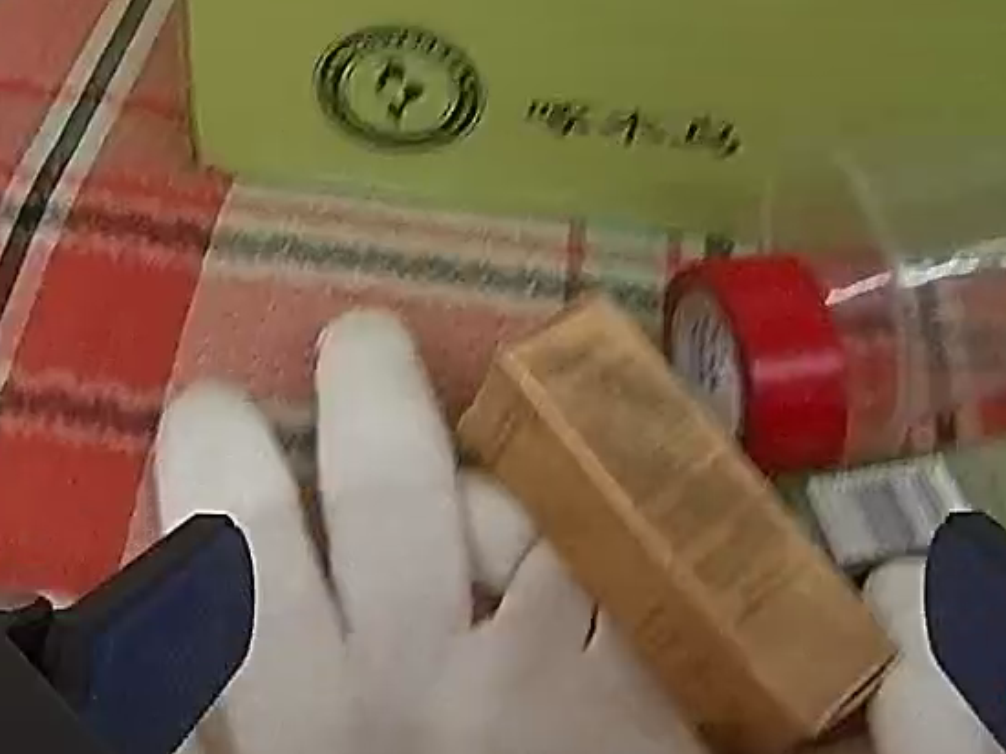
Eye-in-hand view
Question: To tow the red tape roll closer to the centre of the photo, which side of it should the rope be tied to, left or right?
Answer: left

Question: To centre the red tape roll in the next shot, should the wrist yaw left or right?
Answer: right

